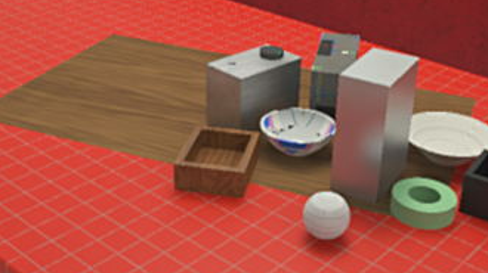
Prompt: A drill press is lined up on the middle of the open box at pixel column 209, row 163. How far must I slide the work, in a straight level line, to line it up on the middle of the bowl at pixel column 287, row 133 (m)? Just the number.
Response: 0.10

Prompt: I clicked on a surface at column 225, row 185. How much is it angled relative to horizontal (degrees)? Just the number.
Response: 90

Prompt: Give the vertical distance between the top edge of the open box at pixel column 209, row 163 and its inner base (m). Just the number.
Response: 0.02

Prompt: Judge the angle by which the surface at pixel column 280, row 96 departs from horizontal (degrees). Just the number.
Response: 90

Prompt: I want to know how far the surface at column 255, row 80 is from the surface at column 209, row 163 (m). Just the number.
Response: 0.11

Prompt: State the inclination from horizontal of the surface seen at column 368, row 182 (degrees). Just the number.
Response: 90

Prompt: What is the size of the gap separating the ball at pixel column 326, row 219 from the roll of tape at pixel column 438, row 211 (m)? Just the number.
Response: 0.06

